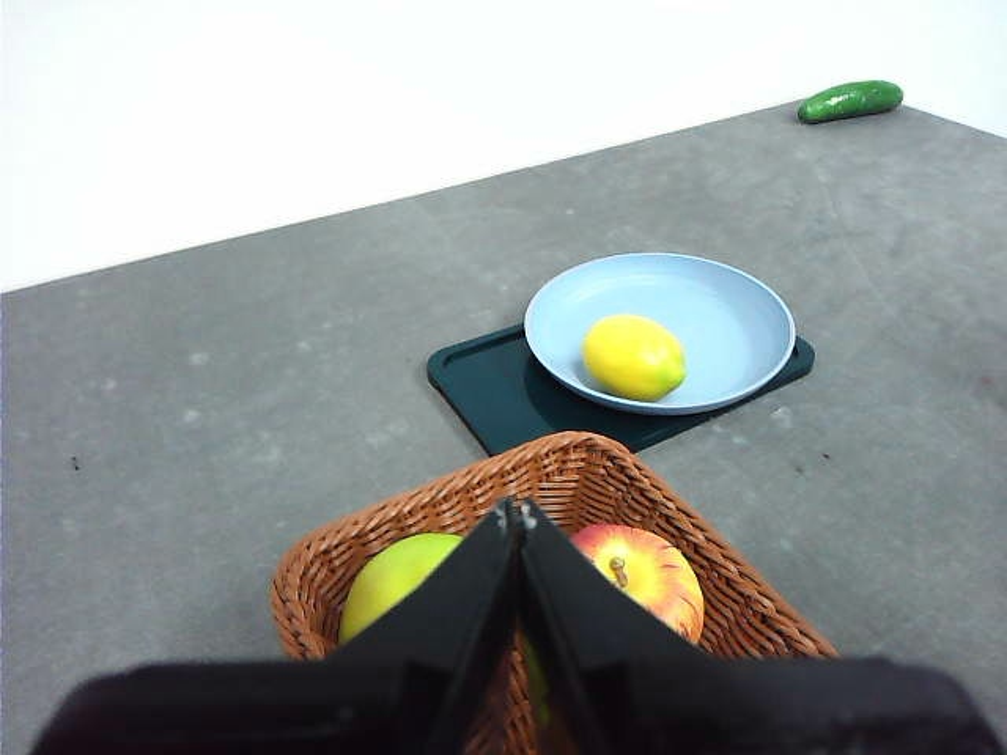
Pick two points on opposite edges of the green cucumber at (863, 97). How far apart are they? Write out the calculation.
Actual size ≈ 15.2 cm
Edges: (797, 108), (902, 92)
Size in the image = √((902 - 797)² + (108 - 92)²) = 106 px
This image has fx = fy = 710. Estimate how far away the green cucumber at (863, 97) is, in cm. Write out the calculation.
Depth = focal length × actual size / size in the image = 710 × 15.2 / 106 = 101.8 cm
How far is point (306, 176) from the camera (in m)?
0.741
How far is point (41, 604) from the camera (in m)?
0.395
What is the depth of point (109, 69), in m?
0.604
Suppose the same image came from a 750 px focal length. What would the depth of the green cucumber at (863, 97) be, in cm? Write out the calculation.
Depth = focal length × actual size / size in the image = 750 × 15.2 / 106 = 107.5 cm
